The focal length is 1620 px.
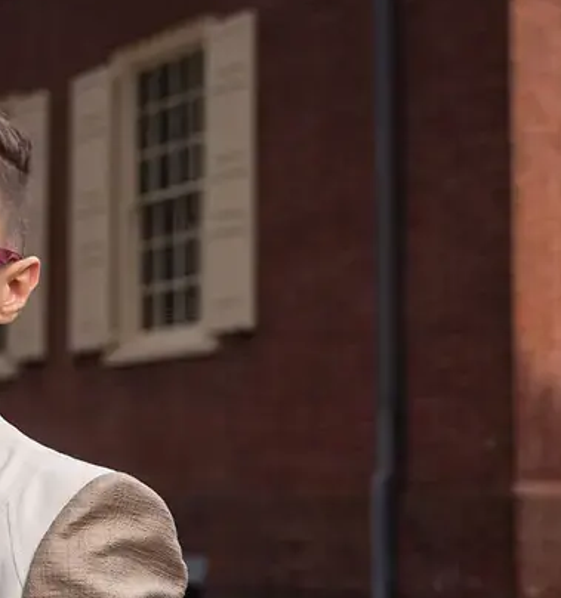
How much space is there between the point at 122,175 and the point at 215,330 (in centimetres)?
182

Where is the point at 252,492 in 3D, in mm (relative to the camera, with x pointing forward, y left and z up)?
(10515, 184, -1263)

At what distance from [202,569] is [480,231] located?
3.19 meters

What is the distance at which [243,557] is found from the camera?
414 inches

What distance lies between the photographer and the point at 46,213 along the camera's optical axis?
12.7 meters

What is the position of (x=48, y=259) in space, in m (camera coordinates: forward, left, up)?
(12.73, 1.82, 0.30)

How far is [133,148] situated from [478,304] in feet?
12.4

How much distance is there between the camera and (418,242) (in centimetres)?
958

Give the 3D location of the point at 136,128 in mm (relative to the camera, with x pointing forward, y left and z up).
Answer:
(12070, 1060, 1255)

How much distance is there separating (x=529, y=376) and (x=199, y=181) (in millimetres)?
3353

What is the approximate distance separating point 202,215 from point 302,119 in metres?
1.29

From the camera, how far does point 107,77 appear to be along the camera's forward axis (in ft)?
39.6

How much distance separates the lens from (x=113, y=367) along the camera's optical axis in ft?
38.9

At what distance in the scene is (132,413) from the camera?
11.6m

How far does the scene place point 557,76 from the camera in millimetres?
9377

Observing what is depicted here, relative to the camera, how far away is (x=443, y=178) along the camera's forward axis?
9455 mm

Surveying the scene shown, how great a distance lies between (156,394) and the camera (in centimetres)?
1144

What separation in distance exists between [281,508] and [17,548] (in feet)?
30.0
